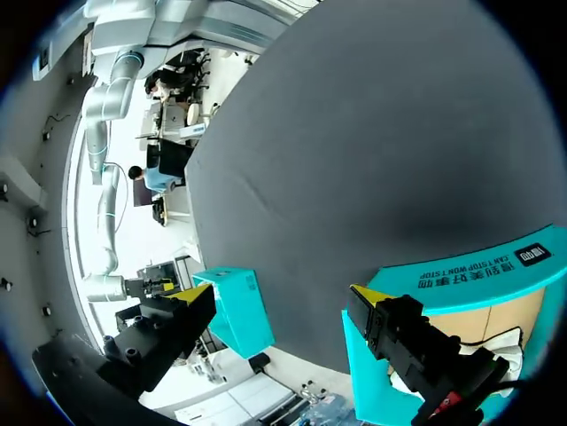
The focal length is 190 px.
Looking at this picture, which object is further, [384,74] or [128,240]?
[128,240]

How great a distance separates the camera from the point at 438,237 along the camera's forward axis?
0.21 m

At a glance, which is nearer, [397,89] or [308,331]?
[397,89]

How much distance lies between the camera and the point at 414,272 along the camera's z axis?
0.690 ft

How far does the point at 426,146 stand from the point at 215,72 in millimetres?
3494

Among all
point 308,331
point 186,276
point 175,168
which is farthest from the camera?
point 186,276

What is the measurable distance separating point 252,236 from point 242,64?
2.39 metres

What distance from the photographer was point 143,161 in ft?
8.63

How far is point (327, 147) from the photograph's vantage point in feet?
1.11

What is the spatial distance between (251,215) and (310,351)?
46.1 centimetres

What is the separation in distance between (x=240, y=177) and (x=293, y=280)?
1.166 ft

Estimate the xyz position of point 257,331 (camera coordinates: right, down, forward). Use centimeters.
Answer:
(-8.4, 38.7, 54.9)

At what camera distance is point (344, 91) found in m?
0.28

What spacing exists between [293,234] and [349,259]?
15.1cm

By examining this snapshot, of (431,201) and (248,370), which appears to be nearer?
(431,201)

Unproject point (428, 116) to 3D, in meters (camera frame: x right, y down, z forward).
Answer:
(0.222, -0.153, 0.187)

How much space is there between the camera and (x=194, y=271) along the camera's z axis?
2.93 meters

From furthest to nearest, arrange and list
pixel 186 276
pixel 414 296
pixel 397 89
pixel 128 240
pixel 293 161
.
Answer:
1. pixel 186 276
2. pixel 128 240
3. pixel 293 161
4. pixel 397 89
5. pixel 414 296

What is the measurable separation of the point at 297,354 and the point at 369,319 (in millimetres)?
592

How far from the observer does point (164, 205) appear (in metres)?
2.33

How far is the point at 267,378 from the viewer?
7.777 feet

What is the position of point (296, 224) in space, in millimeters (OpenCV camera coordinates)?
(33, 15, 428)

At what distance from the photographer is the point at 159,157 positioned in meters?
1.65
